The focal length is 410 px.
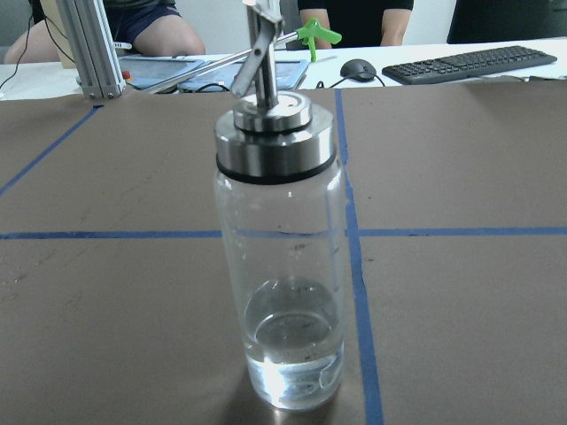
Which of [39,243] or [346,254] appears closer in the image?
[346,254]

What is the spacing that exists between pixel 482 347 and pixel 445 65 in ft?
3.13

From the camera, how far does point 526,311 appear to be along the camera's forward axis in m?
0.29

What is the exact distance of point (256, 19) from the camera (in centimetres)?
14.8

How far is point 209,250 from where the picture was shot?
364 mm

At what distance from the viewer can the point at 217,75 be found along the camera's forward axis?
104.2 cm

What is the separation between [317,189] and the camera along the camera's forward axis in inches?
6.60

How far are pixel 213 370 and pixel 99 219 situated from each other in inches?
8.95

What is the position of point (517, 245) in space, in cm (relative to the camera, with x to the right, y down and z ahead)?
(19.7, 2.9, 34.6)

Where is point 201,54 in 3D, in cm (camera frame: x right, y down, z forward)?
(-29.5, -55.8, 145.7)

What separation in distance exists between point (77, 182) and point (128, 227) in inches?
5.02

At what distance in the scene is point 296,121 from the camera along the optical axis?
16.0 centimetres

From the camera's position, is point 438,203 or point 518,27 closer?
point 438,203

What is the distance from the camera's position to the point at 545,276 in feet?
1.03

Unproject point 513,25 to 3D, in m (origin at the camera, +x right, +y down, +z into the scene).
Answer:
(0.418, -0.340, 0.745)

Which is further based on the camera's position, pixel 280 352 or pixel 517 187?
pixel 517 187

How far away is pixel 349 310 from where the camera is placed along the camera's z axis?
0.981ft

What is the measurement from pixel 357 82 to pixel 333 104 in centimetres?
43.6

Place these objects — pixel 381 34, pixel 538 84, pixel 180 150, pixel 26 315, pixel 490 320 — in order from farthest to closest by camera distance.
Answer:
pixel 381 34 > pixel 538 84 > pixel 180 150 > pixel 26 315 > pixel 490 320

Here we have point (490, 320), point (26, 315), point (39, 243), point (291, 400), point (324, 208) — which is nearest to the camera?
point (324, 208)

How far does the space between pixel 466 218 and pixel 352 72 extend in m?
0.76

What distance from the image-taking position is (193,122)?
1.996 ft

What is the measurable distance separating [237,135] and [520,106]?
576 millimetres
